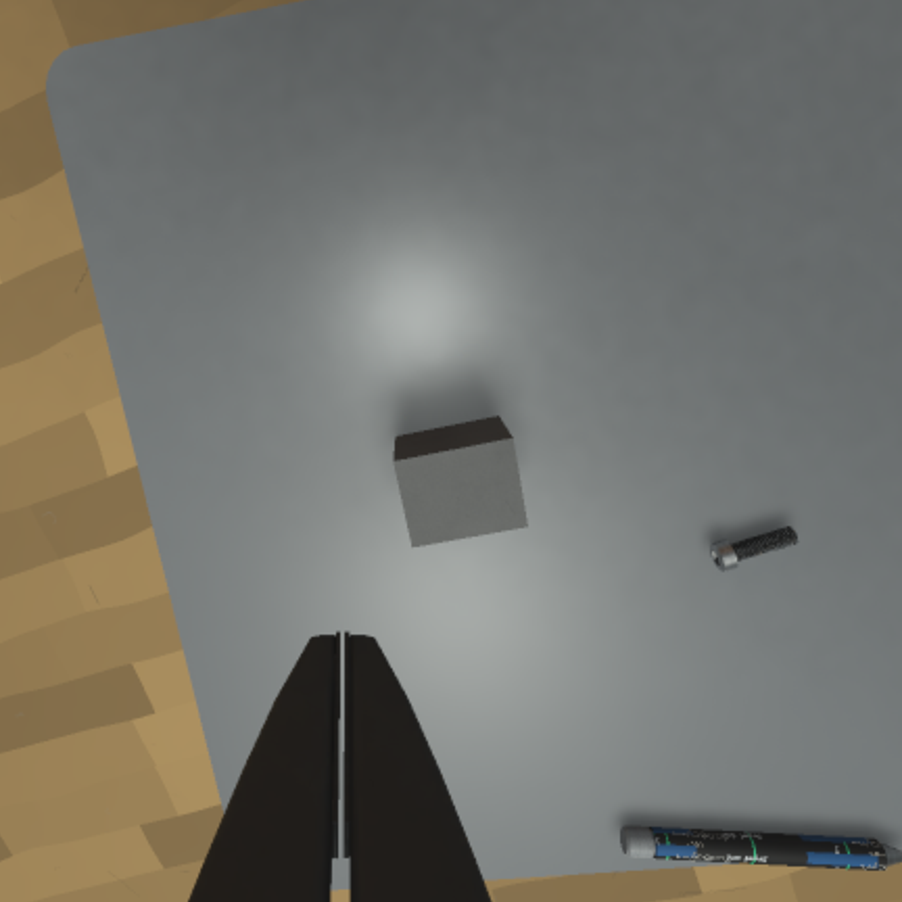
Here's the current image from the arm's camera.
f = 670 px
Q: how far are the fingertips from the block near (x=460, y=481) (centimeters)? Estimated at 8.6 cm.
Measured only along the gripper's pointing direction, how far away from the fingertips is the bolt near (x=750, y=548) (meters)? 0.085 m ahead.
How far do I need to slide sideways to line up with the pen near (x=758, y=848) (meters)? Roughly 0.141 m to the right.
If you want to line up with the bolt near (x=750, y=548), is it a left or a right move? Right for the bolt near (x=750, y=548).
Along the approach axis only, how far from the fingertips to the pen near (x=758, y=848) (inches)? 2.1 in.
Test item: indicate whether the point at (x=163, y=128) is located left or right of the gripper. Left.
